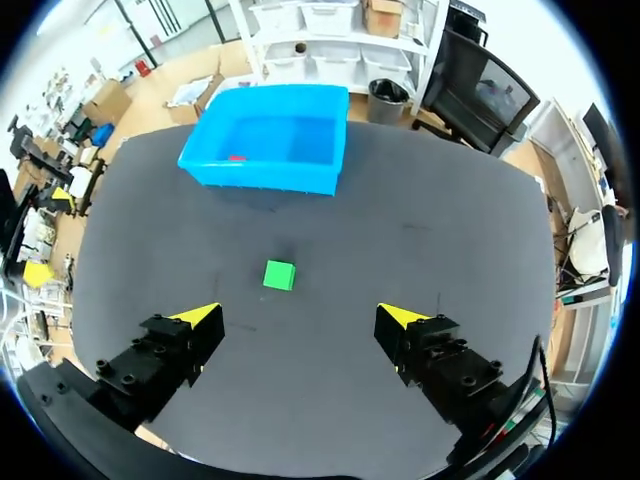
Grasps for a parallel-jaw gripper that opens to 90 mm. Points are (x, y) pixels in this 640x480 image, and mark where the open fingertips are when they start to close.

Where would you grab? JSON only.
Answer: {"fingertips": [[262, 272], [302, 280]]}

